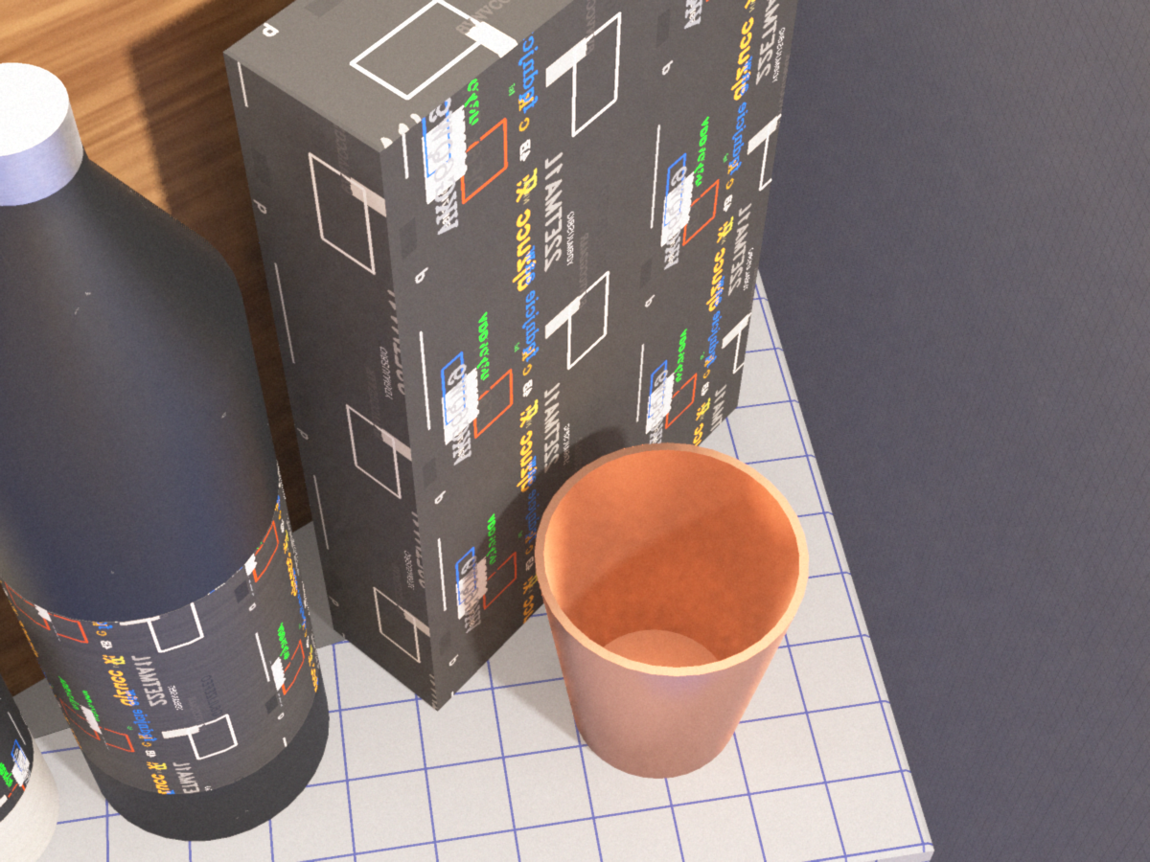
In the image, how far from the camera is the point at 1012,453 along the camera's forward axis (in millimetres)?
1032

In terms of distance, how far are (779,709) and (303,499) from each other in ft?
0.657

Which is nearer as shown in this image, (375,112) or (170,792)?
(375,112)

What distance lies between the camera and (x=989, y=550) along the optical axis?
1.093 metres

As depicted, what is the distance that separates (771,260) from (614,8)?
1105 millimetres

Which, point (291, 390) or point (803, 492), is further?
point (803, 492)

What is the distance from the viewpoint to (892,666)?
1.345 metres

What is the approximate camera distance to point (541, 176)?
1.623 ft

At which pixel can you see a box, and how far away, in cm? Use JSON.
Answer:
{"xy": [497, 275], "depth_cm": 50.6}

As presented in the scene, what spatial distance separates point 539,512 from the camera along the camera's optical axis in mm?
630

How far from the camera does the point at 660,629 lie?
0.676 meters

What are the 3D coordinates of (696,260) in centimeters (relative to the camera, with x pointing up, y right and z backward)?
(5.9, 4.2, -61.9)

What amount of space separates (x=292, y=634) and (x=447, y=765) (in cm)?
10.4

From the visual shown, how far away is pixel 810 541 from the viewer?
706 millimetres

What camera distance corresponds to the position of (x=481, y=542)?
0.603m

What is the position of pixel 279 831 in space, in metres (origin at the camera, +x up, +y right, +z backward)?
(-0.143, -0.105, -0.631)

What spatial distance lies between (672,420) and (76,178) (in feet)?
1.053

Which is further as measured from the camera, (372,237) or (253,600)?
(253,600)
